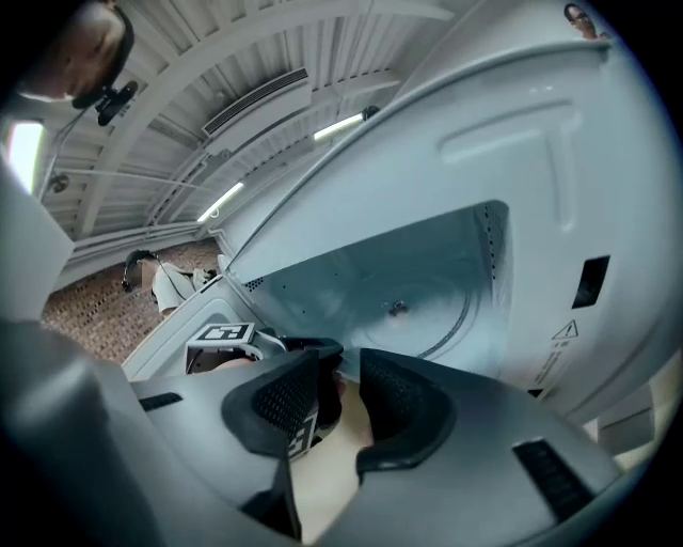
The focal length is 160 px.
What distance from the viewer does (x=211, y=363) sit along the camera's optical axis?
123 millimetres

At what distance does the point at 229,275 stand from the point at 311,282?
16.3 cm

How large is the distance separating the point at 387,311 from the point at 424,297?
0.07 meters

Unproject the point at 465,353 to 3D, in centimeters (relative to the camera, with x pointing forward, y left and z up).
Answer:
(14.8, -14.8, -9.5)

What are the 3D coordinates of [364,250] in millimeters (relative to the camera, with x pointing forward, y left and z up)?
(376, -59, 50)

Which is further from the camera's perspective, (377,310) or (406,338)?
(377,310)

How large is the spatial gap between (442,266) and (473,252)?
0.06m

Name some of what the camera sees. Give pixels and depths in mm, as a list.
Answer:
- small hub (398,308): 279 mm

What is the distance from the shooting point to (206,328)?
0.15 metres

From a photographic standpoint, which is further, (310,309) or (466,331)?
(310,309)

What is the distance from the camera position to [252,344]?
0.13 meters

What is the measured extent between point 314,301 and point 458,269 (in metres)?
0.29

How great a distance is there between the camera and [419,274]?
0.977 feet

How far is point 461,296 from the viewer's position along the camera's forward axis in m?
0.21

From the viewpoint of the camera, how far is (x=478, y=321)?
0.17 m

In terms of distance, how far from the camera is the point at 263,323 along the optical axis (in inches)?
9.41

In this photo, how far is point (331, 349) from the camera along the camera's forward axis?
0.18 m

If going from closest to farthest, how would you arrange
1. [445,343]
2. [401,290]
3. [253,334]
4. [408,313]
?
[253,334] < [445,343] < [408,313] < [401,290]
